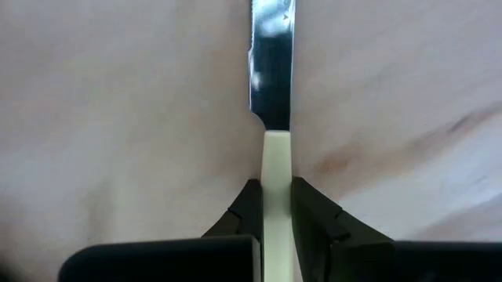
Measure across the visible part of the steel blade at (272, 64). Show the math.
Actual span ≈ 1.6 cm
Opposite edges: (249, 64), (291, 65)
Apparent span = √((291 - 249)² + (65 - 64)²) = 42 px
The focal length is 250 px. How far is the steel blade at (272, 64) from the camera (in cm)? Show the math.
Distance = focal length · actual span / apparent span = 250 · 1.6 / 42 = 9.5 cm
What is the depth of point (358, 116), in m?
0.110
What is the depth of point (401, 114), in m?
0.111
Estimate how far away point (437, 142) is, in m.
0.117
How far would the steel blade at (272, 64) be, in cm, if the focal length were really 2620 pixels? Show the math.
Distance = focal length · actual span / apparent span = 2620 · 1.6 / 42 = 99.8 cm
